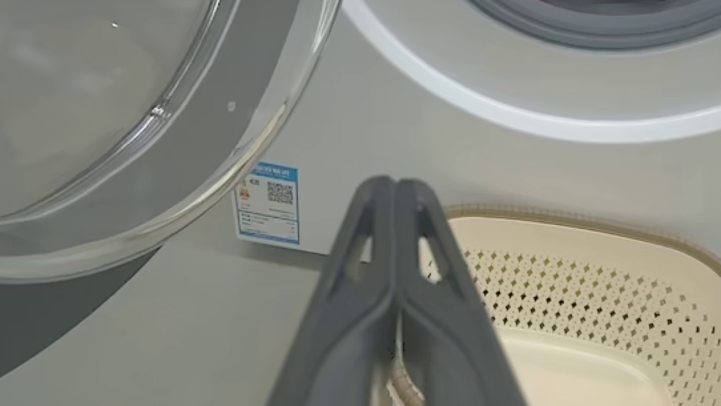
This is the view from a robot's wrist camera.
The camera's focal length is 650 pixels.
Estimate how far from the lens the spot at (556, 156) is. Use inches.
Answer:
21.4 in
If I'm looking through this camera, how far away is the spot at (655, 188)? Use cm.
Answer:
54.2 cm
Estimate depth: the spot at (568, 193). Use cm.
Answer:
56.7 cm
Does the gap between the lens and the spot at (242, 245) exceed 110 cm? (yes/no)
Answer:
no
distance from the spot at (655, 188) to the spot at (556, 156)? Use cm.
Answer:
8.7 cm
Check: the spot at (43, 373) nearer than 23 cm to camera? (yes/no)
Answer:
no
